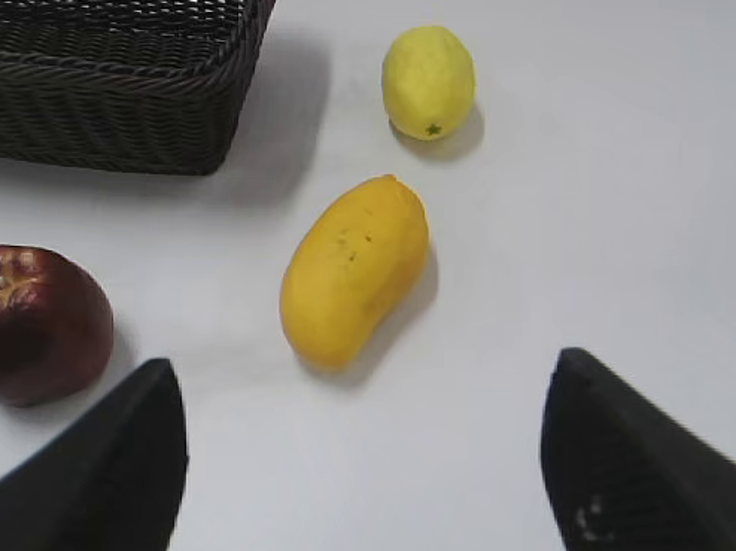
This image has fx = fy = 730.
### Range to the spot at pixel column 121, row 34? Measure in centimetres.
Approximately 55.4 cm.

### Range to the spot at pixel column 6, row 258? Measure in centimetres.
Approximately 34.4 cm.

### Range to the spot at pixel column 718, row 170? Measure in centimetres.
Approximately 46.9 cm.

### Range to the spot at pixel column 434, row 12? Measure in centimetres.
Approximately 58.5 cm.

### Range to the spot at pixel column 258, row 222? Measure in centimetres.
Approximately 45.0 cm.

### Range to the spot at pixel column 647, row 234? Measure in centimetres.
Approximately 43.8 cm.

